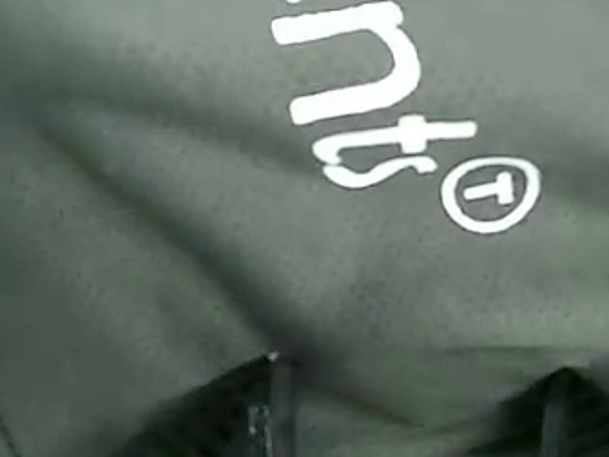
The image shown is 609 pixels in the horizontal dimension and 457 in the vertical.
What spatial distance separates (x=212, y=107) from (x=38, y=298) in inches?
1.61

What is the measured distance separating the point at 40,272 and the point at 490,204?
0.063m

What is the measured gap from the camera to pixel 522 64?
0.318 ft

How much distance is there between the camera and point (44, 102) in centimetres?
10.4

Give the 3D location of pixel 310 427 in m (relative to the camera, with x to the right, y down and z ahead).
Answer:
(0.001, 0.031, 0.127)

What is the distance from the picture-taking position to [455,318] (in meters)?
0.114

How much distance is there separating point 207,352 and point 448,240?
0.040 metres

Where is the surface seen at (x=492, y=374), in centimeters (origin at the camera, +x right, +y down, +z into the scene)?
(2.8, 2.2, 12.0)

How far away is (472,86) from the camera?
9.9 cm

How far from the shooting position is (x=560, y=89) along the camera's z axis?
9.8 centimetres

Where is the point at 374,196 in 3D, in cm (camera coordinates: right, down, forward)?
(0.9, -0.4, 10.9)

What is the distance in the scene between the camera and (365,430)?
0.128 metres

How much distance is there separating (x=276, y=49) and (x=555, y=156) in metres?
0.038

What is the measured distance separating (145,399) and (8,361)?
2.1 centimetres

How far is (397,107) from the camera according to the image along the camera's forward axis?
101 mm

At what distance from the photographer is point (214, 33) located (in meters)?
0.096

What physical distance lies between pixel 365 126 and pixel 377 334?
3.1 cm

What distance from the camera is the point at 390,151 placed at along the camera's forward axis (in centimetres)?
10.4
